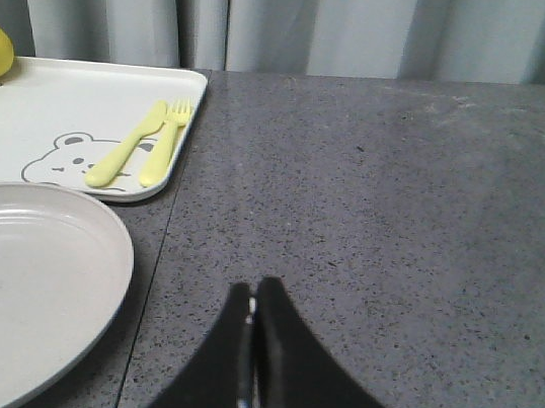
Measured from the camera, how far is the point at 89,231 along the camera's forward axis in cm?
35.8

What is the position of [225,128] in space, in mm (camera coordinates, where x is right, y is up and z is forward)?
(-50, 80, 522)

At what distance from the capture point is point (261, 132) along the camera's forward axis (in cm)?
51.9

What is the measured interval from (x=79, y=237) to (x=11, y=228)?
5.4cm

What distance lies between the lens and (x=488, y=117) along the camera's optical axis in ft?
1.91

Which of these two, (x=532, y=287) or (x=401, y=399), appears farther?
(x=532, y=287)

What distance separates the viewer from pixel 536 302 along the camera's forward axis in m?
0.35

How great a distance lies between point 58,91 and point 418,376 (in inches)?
18.87

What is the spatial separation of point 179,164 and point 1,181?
147mm

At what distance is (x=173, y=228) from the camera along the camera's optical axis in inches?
15.05

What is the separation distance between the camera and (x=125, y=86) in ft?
1.91

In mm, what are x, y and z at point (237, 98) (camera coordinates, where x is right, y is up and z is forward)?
(-41, 125, 584)

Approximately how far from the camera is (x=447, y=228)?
406 mm

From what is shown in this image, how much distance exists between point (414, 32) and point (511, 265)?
380 millimetres

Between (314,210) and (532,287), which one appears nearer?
(532,287)

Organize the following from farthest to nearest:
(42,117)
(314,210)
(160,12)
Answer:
(160,12) → (42,117) → (314,210)

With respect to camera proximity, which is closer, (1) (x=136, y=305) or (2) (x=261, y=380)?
(2) (x=261, y=380)

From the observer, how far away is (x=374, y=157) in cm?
49.2

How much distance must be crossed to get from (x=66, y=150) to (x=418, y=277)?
12.84 inches

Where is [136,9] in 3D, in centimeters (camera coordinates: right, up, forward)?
(-17.2, 24.5, 61.5)

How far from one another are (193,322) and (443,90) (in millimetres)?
481

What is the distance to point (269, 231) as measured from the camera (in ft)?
1.27

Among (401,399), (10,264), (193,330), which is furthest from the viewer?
(10,264)
